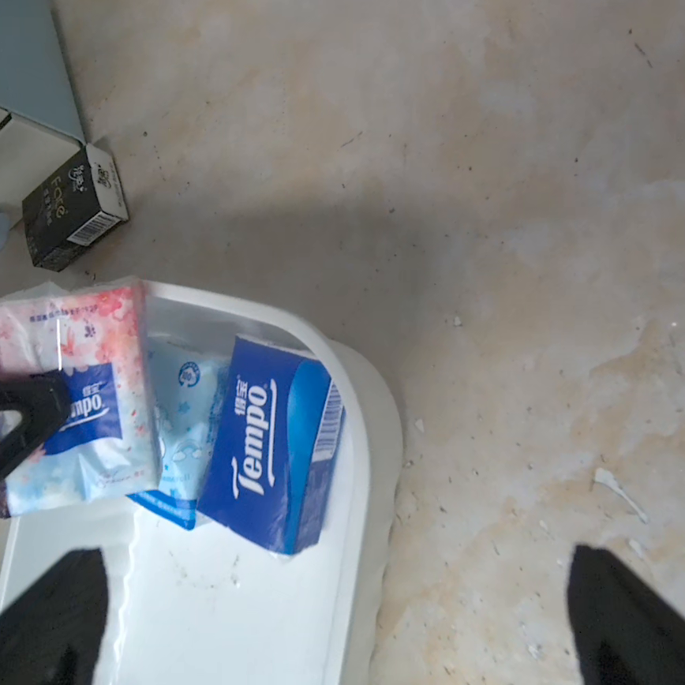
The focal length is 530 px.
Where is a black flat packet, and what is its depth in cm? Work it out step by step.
Position in the image: (75, 216)
Endpoints: (26, 244), (117, 172)
Apparent size = √((117 − 26)² + (244 − 172)²) = 116 px
Real size ≈ 7.0 cm
Depth = focal length × real size ÷ apparent size = 530 × 7.0 ÷ 116 = 32.0 cm
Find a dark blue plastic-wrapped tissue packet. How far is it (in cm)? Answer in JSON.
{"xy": [271, 447], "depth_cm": 20.3}
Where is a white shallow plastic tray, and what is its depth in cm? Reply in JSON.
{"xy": [237, 634], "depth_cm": 24.9}
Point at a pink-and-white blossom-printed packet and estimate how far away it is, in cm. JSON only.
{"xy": [81, 341], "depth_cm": 19.1}
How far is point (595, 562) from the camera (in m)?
0.09
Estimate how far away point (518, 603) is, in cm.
19.7
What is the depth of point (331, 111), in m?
0.27
